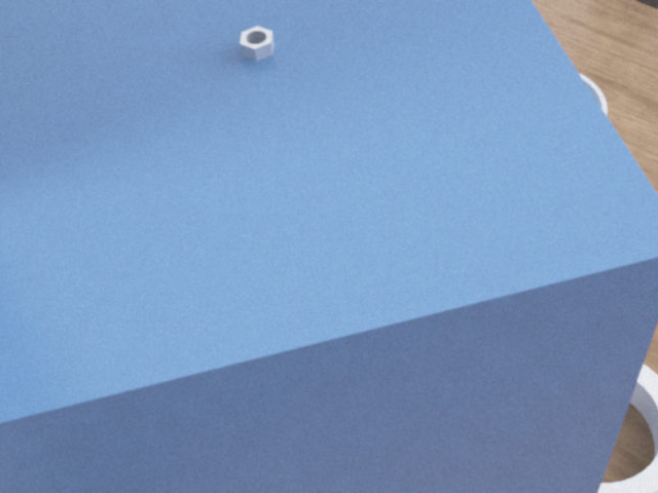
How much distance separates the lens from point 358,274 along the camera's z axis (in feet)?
0.784

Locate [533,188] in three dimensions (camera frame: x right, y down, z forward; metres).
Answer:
(0.055, -0.016, 0.253)

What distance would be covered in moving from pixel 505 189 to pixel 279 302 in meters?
0.069

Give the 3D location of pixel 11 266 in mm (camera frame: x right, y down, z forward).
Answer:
(-83, 5, 249)

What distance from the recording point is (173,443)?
24.5 cm

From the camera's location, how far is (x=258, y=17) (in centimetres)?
30.9

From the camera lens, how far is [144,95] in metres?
0.288

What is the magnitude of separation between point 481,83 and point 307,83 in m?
0.052

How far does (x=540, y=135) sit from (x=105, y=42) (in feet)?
0.466

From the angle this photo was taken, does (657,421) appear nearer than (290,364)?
No

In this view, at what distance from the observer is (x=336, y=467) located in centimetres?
27.8

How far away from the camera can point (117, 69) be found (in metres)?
0.297

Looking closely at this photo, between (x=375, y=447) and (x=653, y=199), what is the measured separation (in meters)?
0.105

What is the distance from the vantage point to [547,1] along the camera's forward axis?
2.111 metres

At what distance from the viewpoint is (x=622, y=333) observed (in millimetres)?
260
